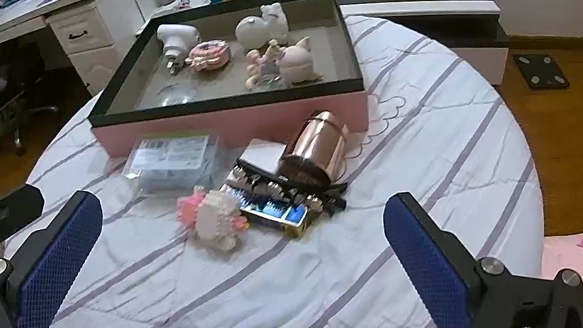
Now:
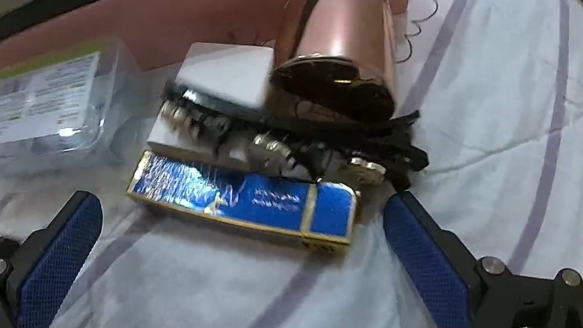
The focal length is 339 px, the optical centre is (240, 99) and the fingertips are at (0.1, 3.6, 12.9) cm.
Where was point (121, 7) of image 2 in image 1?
[219, 117]
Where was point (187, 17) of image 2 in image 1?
[252, 126]
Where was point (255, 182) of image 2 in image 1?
[267, 201]
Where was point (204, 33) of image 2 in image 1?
[259, 133]
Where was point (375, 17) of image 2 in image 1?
[332, 141]
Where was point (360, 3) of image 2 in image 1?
[326, 134]
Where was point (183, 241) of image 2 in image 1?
[233, 223]
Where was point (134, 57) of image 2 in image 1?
[223, 141]
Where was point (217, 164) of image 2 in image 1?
[253, 192]
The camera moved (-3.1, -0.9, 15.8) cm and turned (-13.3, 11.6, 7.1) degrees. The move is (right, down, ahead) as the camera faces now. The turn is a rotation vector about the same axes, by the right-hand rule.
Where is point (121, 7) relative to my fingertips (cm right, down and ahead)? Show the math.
In image 1: (219, 117)
Lens distortion: too large to triangulate
Estimated depth ≈ 13.3 cm
Right of the camera ≈ -5.0 cm
Down from the camera ≈ -3.9 cm
Offset = (right, down, depth) - fingertips = (-5.0, -3.9, 13.3) - (0.1, 3.6, 12.9) = (-5.1, -7.5, 0.4) cm
Between the fingers? no
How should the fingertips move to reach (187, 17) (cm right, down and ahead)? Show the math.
In image 1: (252, 126)
Lens distortion: small
Corrected for the turn = (252, 126) rotated by (13.3, -11.6, -7.1) degrees = (181, 49)
Disparity in y = 49 - 17 = 32 px
Pixels from centre = 49 - 99 = -50 px
Depth = (focal length · move down - pixels from centre · move ahead) / disparity = (339 · (-0.9) - (-50) · 15.8) / 32 = (-305.1 - (-790)) / 32 = 484.9 / 32 = 15.2 cm
Right of the camera = (x - centre x) · depth / focal length = (187 - 240) · 15.2 / 339 = -2.4 cm
Down from the camera = (y - centre y) · depth / focal length = (17 - 99) · 15.2 / 339 = -3.7 cm
Offset = (right, down, depth) - fingertips = (-2.4, -3.7, 15.2) - (0.1, 3.6, 12.9) = (-2.5, -7.3, 2.3) cm
Between the fingers? no
